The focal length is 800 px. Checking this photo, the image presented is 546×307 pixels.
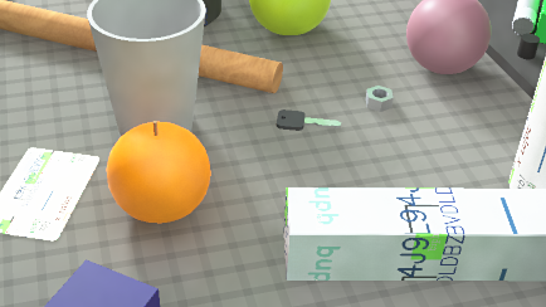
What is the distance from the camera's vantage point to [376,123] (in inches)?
24.24

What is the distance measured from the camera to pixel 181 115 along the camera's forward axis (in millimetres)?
574

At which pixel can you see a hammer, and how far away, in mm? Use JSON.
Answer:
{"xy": [64, 30], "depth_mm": 669}

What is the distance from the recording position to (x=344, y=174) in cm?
56.9

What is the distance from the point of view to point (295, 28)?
68.4 cm

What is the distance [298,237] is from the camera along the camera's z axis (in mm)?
465

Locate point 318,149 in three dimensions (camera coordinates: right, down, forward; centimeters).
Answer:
(3.3, -0.3, 59.0)

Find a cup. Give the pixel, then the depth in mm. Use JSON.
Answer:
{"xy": [149, 64], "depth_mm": 528}

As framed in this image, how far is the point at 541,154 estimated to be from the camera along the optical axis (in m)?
0.512

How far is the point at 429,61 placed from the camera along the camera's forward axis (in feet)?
2.112

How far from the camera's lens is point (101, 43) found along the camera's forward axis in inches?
20.84
